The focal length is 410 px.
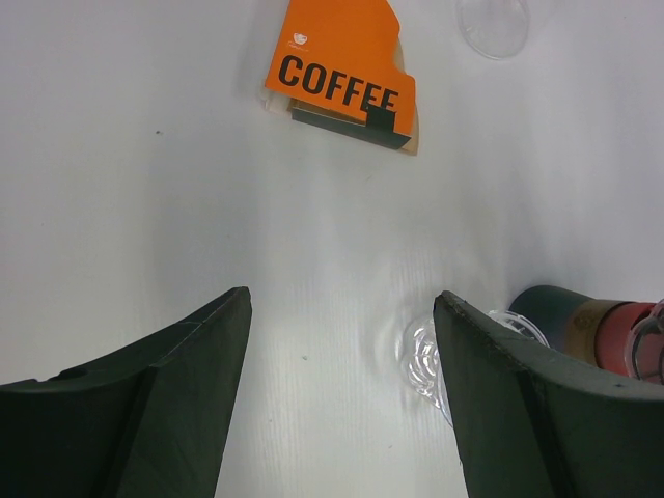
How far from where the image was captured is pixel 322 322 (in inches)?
14.67

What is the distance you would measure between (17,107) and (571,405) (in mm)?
426

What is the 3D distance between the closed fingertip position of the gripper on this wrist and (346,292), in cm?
23.1

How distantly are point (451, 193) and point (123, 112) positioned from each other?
0.312 metres

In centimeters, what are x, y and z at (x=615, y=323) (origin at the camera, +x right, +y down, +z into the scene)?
(20.6, 5.4, 29.7)

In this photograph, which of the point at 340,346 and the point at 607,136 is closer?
the point at 340,346

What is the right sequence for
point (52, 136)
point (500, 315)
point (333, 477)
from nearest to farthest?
point (52, 136), point (333, 477), point (500, 315)

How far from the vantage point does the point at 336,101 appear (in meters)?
0.331

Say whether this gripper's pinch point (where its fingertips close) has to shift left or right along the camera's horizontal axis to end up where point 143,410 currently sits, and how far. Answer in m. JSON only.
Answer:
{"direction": "left", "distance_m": 0.036}

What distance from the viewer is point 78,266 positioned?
333 millimetres

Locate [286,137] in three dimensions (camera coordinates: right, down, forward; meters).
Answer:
(-0.047, -0.104, 0.375)

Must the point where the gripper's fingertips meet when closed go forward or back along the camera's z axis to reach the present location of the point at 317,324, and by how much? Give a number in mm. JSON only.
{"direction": "forward", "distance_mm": 223}

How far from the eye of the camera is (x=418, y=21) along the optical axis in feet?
1.347

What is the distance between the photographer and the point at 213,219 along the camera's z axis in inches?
14.07

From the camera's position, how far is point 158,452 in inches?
3.10

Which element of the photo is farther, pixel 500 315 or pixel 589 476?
pixel 500 315

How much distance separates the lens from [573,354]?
32.7 centimetres

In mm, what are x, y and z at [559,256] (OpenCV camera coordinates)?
(238, 8, 430)

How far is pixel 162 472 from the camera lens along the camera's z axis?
0.266 ft

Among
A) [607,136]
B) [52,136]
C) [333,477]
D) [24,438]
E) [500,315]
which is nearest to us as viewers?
[24,438]

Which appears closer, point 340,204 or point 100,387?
point 100,387

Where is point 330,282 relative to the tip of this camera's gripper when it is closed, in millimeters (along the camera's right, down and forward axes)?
(-7, 11, 227)

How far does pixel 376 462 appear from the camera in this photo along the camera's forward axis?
1.235ft

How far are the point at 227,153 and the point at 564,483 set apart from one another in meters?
0.350

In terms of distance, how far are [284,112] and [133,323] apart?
229mm

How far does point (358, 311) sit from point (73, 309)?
0.243 meters

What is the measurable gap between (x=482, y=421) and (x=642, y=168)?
1.632 ft
